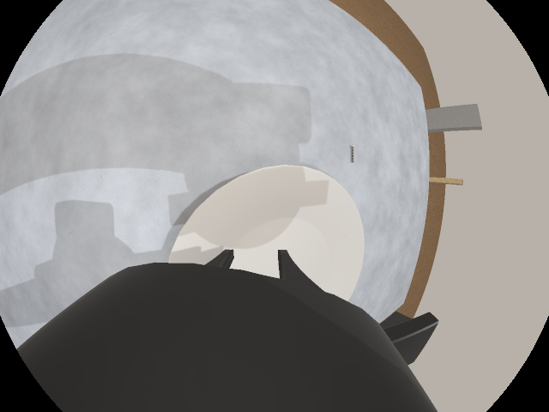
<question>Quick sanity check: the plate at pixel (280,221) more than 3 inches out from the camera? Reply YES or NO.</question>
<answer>YES</answer>
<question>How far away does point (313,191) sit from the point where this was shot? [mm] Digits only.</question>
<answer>184</answer>
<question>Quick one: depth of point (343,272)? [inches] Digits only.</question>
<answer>9.0</answer>
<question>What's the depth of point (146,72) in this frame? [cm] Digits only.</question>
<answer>10.7</answer>
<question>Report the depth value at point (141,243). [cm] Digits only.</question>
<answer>12.8</answer>
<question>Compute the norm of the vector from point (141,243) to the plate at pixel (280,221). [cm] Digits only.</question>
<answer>13.4</answer>
